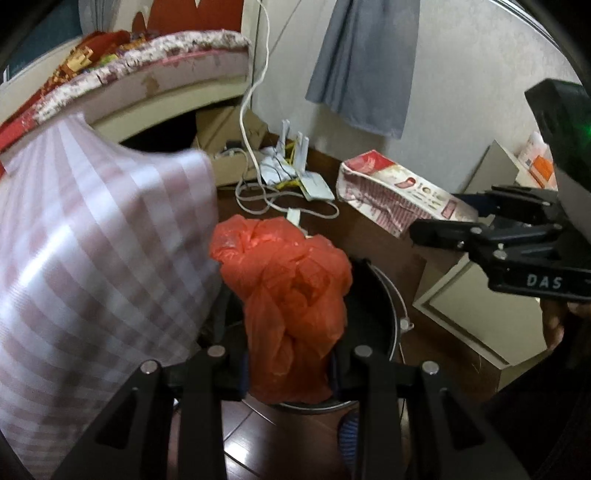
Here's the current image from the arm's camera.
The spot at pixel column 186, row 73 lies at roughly 50.3cm from the camera.
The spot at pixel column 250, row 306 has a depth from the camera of 8.7cm.
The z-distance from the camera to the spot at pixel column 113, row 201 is 8.9cm.
